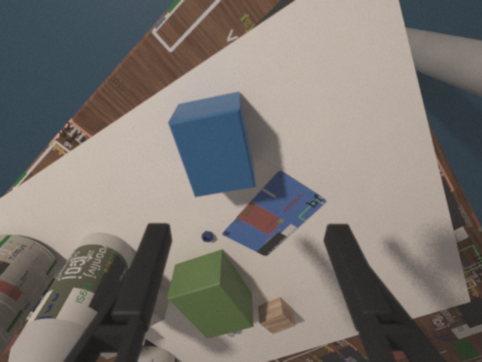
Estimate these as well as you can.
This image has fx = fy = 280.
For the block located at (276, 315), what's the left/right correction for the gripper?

Roughly 1.4 inches to the right.

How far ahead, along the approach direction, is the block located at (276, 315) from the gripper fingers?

Roughly 3.6 inches.

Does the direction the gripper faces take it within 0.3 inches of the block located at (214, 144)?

no

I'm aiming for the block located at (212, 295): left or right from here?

Left, that's it.

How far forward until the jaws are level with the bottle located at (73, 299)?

Around 1.7 inches forward.

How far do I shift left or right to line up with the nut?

Approximately 1.3 inches to the left.

